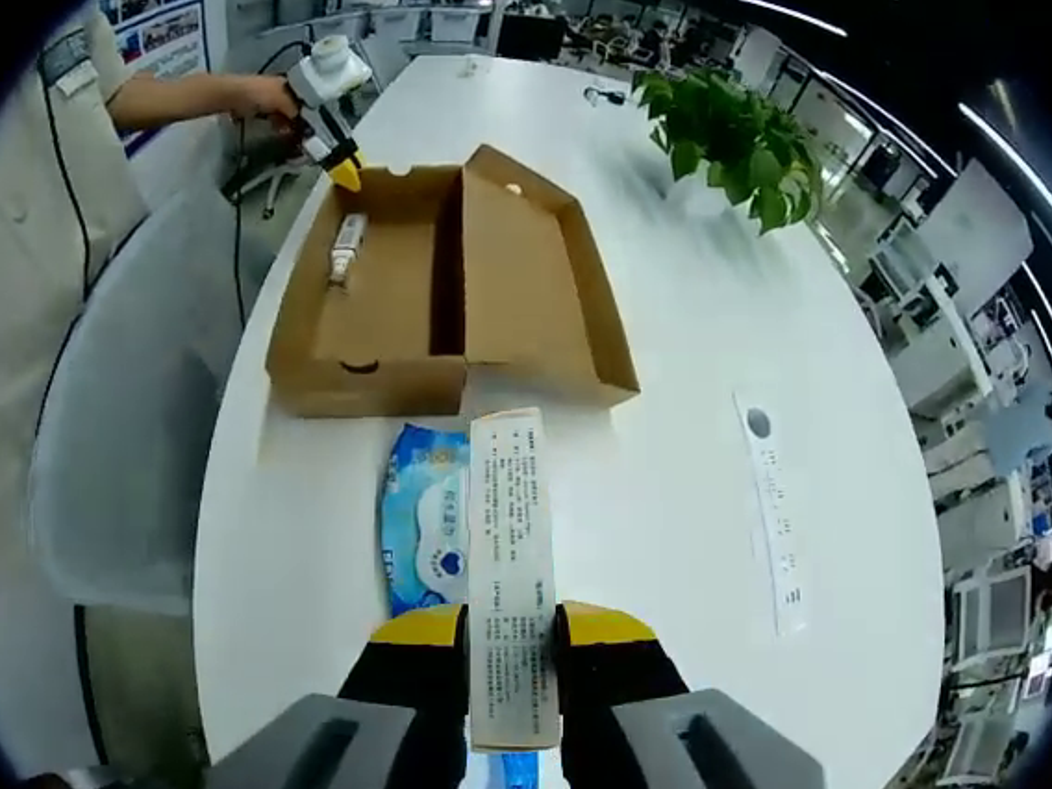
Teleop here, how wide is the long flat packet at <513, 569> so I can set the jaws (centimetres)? 2.6
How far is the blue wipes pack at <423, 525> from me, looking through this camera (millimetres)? 266
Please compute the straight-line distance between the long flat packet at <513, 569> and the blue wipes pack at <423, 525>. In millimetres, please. 165
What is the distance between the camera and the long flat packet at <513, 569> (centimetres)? 11.5
